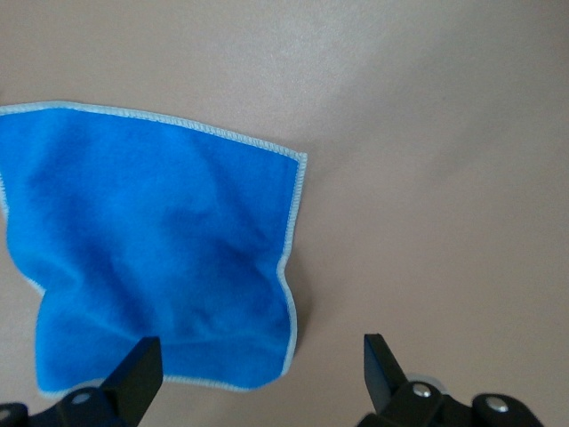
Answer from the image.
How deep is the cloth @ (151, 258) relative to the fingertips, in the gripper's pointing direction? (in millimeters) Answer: Close to 92 mm.
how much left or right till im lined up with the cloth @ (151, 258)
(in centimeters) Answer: 8.8 cm to the left, roughly.
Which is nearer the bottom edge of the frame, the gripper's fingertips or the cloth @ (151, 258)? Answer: The gripper's fingertips are nearer the bottom of the frame than the cloth @ (151, 258).
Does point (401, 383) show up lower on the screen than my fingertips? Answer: Yes.
